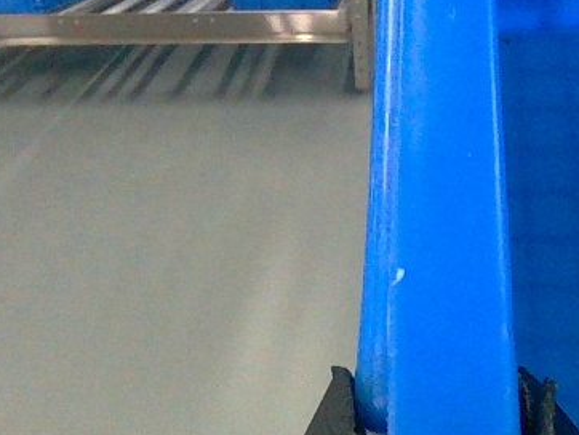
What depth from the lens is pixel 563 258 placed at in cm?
24.0

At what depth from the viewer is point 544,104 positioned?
0.269 metres

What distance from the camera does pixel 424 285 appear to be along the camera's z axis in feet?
0.262

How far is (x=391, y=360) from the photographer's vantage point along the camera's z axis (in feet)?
0.253

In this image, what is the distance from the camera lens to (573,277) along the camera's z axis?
236 mm

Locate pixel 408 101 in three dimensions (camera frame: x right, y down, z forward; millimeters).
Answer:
(18, -17, 96)

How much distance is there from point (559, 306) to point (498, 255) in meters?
0.175

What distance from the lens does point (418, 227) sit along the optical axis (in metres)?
0.084

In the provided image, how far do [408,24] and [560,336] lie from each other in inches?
6.65

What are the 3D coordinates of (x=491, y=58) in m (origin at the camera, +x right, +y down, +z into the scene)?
(0.031, -0.024, 0.096)

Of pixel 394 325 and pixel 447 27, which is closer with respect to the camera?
pixel 394 325

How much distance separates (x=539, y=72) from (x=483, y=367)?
23.3 centimetres

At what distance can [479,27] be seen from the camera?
0.326ft

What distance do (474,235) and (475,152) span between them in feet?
0.043

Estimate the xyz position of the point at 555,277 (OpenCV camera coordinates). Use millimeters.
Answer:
(103, 23, 239)

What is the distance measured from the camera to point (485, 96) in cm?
9.2

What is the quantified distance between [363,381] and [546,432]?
0.105 feet

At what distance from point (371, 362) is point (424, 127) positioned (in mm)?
35

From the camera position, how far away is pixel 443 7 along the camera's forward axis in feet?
0.338
